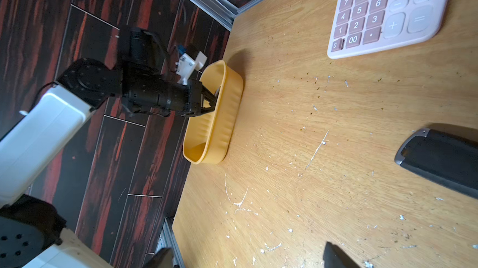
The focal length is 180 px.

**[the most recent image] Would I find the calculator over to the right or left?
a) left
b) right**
b

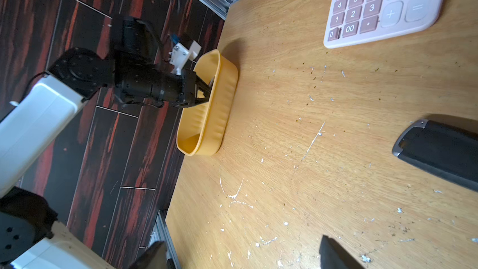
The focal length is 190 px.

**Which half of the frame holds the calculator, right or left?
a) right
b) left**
a

